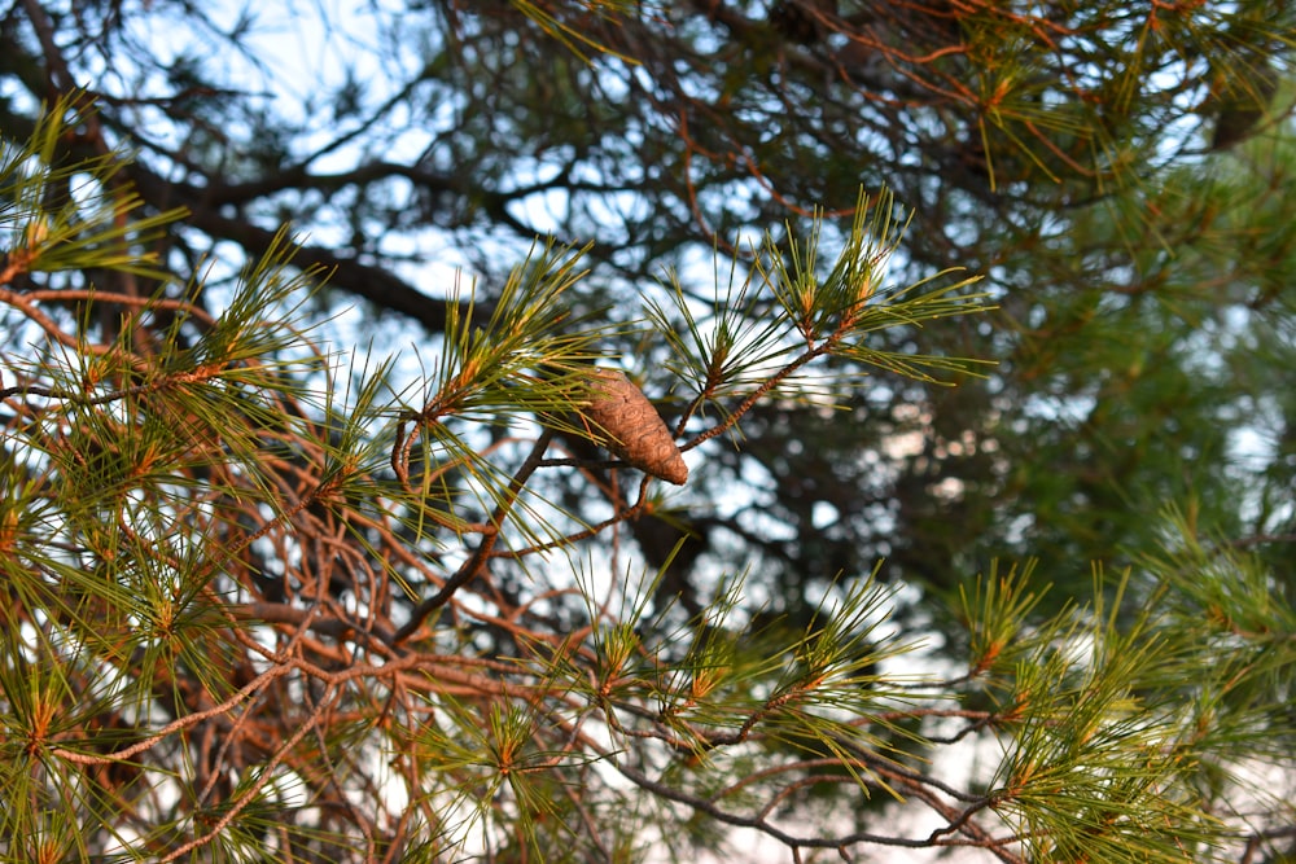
Operator: How wide is the pine cone, for grasping purposes (cm)?
Robot: Looks like 3 cm.
Operator: Report the depth value at the pine cone. [cm]
Robot: About 87 cm.
